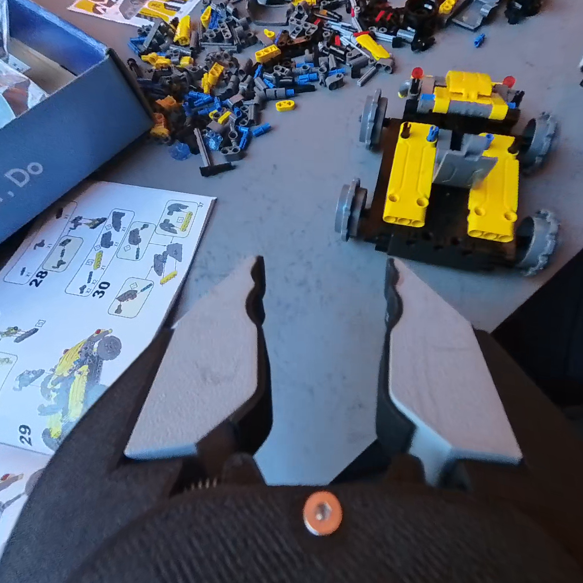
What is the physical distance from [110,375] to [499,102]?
0.900ft

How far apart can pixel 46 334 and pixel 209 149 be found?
172 millimetres

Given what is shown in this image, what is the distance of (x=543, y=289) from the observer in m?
0.326

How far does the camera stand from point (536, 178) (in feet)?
0.702

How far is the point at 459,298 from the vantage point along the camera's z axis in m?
0.192

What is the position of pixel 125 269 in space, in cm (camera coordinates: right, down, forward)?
(-11.1, -1.5, 23.3)

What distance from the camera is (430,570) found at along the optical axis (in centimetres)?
4.2

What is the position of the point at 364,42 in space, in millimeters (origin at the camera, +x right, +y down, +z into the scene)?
(67, -222, 279)

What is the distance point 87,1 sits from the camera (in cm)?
36.8

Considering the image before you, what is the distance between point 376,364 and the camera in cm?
18.6

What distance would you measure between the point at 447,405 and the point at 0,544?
21.0 centimetres

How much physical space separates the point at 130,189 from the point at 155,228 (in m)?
0.044

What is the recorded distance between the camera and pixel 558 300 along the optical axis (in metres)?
0.319

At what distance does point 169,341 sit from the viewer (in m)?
0.091

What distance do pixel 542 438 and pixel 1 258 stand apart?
32.5 cm

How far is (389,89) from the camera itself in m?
0.265

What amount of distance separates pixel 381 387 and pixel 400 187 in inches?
5.59

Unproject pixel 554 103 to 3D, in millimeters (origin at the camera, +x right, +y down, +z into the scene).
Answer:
(213, -152, 236)
